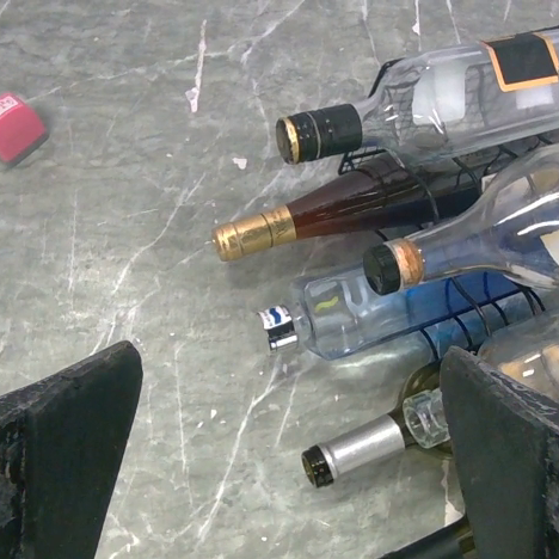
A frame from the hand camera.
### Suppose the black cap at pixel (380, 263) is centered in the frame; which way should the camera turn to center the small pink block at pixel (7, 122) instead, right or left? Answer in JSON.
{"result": "left"}

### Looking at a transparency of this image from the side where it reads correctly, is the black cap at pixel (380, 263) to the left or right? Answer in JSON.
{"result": "right"}

